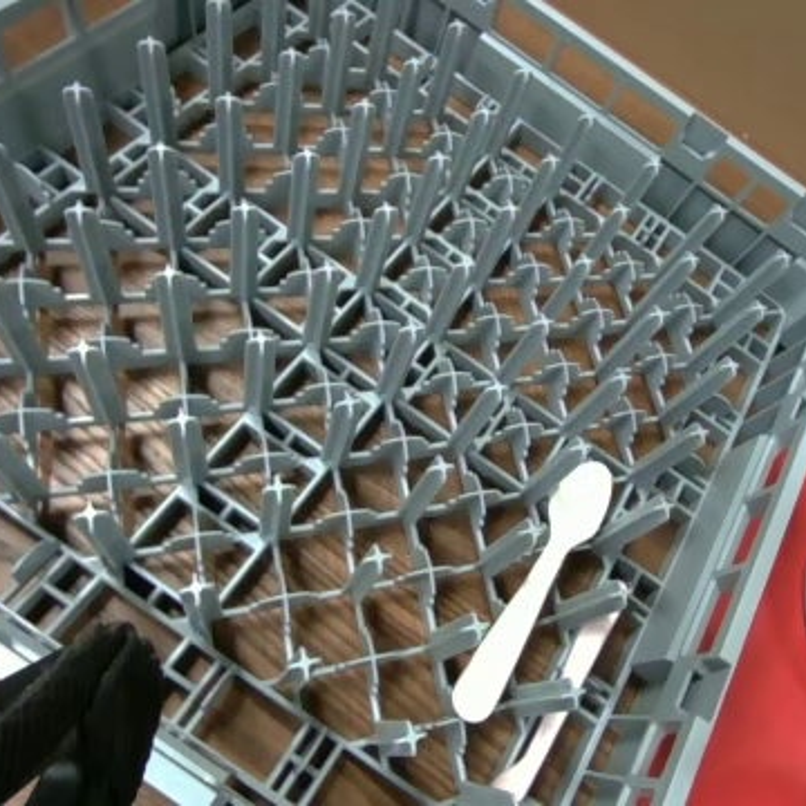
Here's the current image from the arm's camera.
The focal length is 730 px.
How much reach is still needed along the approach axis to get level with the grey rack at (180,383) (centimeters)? Approx. 29.5 cm.
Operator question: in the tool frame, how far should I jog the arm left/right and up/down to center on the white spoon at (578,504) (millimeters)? It's 41 mm to the right and 162 mm down in the gripper's frame.
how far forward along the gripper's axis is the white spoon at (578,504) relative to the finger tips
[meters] Approximately 0.278 m.
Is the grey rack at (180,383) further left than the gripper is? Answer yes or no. Yes
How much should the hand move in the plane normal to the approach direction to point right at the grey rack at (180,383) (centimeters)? The in-plane displacement from the gripper axis to the grey rack at (180,383) amounts to 18.2 cm to the left and 9.5 cm down.
